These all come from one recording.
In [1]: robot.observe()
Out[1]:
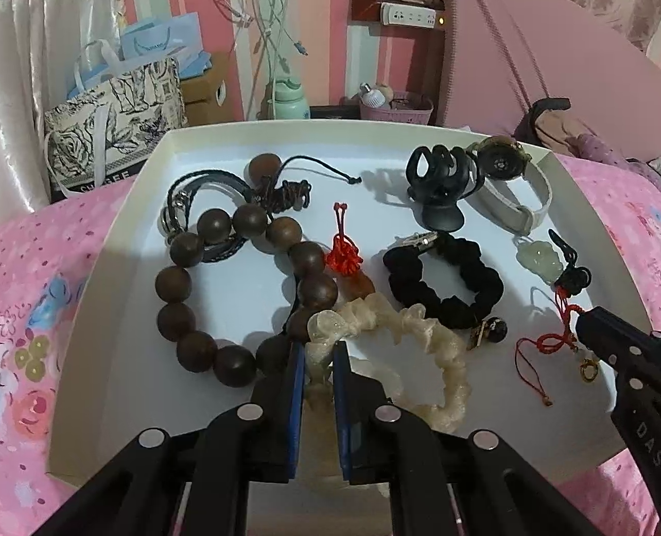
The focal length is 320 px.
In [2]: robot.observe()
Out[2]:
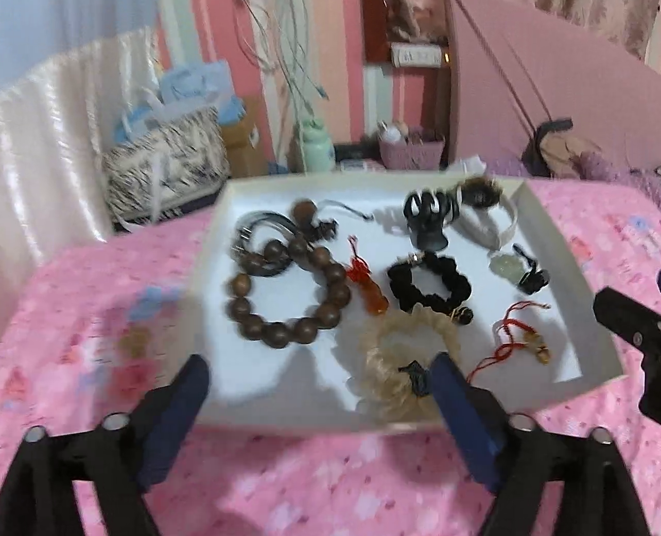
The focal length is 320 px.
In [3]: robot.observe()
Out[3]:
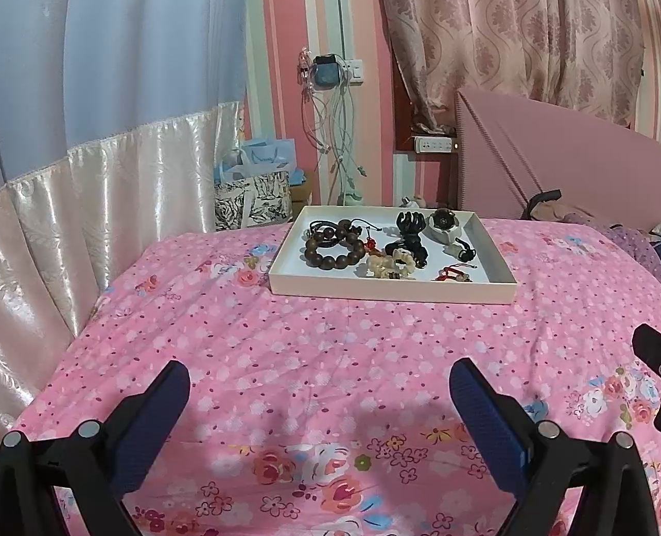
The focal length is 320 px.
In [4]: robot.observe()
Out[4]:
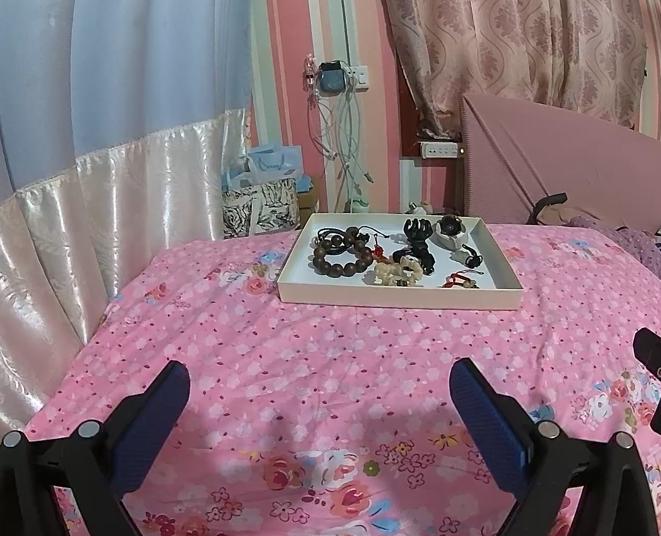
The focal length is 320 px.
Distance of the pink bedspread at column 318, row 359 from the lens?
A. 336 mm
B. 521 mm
A
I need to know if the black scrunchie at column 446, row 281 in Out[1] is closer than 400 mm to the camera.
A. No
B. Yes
B
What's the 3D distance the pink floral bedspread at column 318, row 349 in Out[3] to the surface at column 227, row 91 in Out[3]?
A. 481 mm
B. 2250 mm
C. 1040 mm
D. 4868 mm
C
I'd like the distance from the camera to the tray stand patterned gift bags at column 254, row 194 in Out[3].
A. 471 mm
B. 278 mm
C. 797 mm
C
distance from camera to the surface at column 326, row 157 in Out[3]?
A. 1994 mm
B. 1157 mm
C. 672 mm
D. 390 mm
B
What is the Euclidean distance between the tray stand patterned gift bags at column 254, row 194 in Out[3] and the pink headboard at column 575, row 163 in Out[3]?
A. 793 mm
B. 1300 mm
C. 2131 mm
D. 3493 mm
B
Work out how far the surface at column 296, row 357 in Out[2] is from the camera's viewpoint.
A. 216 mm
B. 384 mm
A
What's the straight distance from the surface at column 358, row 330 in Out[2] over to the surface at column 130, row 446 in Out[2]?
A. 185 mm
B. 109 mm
A
